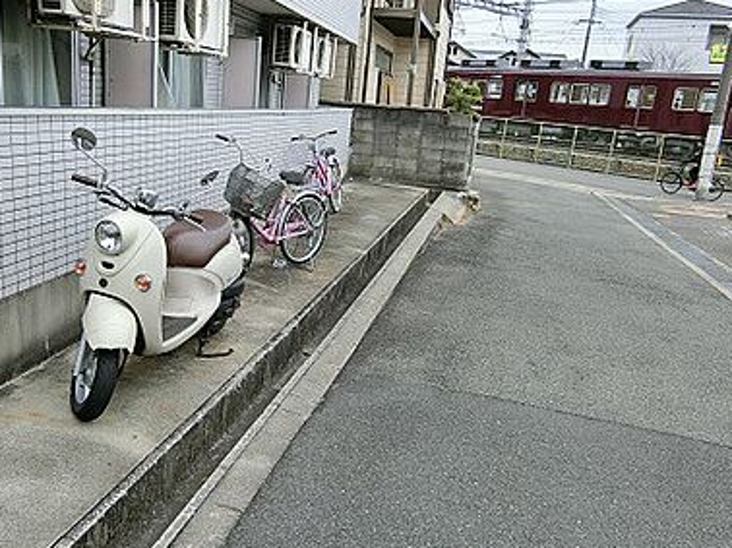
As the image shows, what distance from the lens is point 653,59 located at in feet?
187

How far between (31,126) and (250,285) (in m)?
2.73

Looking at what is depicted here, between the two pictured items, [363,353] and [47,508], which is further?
[363,353]

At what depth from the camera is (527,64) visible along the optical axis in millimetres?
40008

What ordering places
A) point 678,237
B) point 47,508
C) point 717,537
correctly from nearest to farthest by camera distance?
point 47,508 → point 717,537 → point 678,237

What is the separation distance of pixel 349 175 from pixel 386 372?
9410mm

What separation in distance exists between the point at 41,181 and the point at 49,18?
1149 mm

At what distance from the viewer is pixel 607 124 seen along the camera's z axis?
32555mm

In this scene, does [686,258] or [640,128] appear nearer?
[686,258]

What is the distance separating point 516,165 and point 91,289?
89.5 feet

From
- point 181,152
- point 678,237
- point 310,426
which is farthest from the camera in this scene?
point 678,237

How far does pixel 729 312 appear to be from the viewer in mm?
8173

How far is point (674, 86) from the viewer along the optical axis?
101 ft

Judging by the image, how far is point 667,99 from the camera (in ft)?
101

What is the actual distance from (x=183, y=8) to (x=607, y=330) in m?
4.92

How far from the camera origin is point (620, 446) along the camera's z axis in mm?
4359

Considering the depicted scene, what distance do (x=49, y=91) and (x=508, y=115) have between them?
33.6 metres

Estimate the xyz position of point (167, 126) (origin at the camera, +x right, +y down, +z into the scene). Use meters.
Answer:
(-1.53, -1.13, 5.19)

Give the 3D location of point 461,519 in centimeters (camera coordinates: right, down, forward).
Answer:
(45, 118, 333)

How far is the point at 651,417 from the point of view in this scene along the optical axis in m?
4.87

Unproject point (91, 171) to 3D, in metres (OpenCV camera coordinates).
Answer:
(-1.70, -0.64, 4.14)

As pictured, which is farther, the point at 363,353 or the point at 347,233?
the point at 347,233

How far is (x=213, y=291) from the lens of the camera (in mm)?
4111
